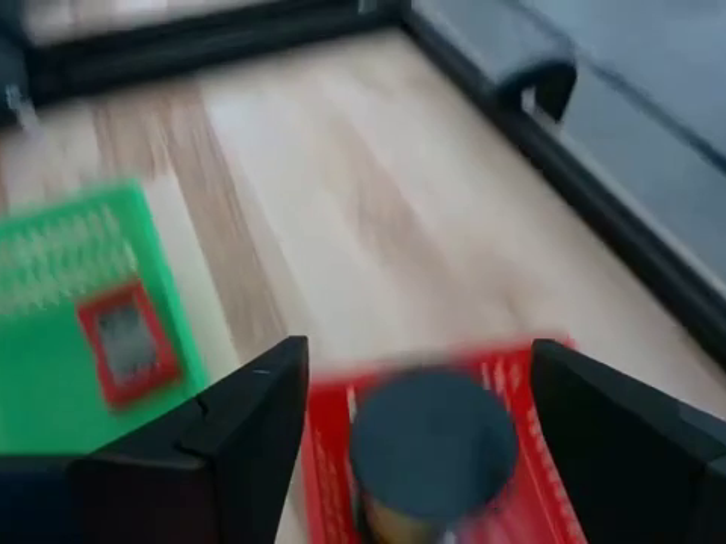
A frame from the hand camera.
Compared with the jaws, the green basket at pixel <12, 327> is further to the left in the image.
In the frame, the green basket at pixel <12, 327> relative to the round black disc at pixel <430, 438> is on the left.
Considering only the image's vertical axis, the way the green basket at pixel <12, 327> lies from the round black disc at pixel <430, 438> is up.
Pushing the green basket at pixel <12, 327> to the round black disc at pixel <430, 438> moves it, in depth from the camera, closer
